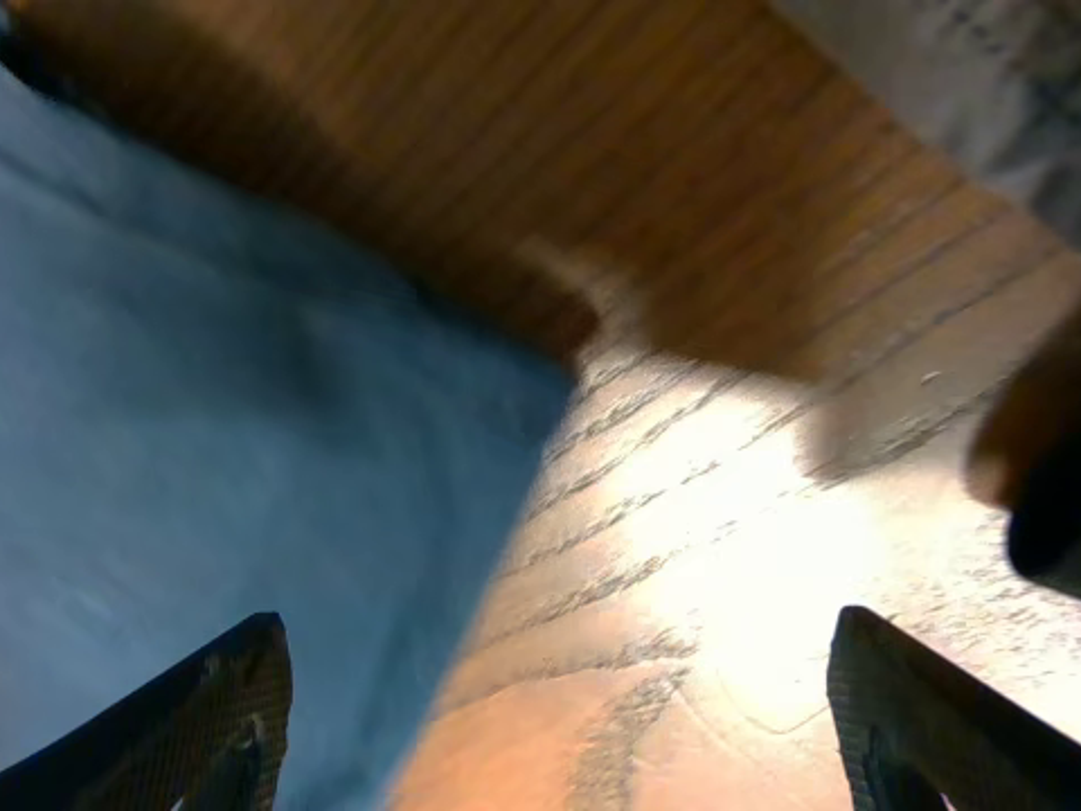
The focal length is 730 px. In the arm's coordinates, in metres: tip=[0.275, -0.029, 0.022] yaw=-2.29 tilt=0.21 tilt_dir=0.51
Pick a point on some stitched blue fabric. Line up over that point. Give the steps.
Stitched blue fabric: at (183, 435)
Where the gripper would land: (595, 532)
Error right in the image ≈ -0.080 m
Error up in the image ≈ 0.011 m
Image right, in the arm's axes = (cos(yaw), sin(yaw)) = (cos(-2.29), sin(-2.29)) = (-0.659, -0.752)
Image up, in the arm's axes = (-sin(yaw), cos(yaw)) = (0.752, -0.659)
Move = error right × image right + error up × image up = -0.080 × (-0.659, -0.752) + 0.011 × (0.752, -0.659) = (0.061, 0.053) m
New position = tip + move = (0.275, -0.029) + (0.061, 0.053) = (0.336, 0.024) m
Length of the move = √(0.061² + 0.053²) = 0.081 m
Already lined up (within 0.02 m)? 0.081 ≥ 0.02, so no
